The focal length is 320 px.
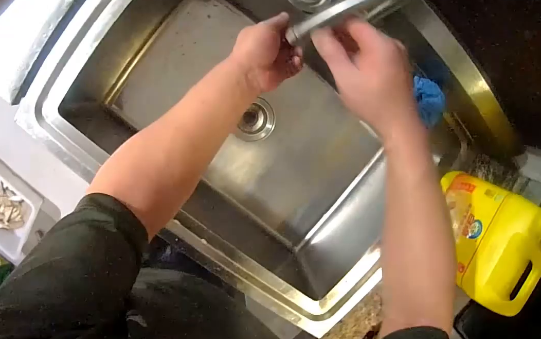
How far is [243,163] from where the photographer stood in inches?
30.95

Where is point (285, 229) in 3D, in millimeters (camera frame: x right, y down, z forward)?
(40, 159, 835)

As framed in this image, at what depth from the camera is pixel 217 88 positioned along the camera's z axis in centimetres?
34.5

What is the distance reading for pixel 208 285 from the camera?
459 millimetres

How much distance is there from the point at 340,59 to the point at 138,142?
21.8 centimetres

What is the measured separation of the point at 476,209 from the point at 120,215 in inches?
20.94

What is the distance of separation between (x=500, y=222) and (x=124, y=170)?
53.6cm

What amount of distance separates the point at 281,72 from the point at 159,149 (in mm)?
195

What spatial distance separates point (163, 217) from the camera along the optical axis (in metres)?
0.313

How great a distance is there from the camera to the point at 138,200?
29.0 centimetres

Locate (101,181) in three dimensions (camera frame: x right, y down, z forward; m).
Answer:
(-0.169, 0.010, 0.287)

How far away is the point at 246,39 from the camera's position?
1.194 feet

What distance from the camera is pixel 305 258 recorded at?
0.754m

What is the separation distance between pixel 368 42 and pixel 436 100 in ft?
1.073

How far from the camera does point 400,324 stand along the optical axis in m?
0.293

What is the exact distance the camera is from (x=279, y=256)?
0.873 m

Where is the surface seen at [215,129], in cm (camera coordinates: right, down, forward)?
(-5.9, -4.4, 34.3)
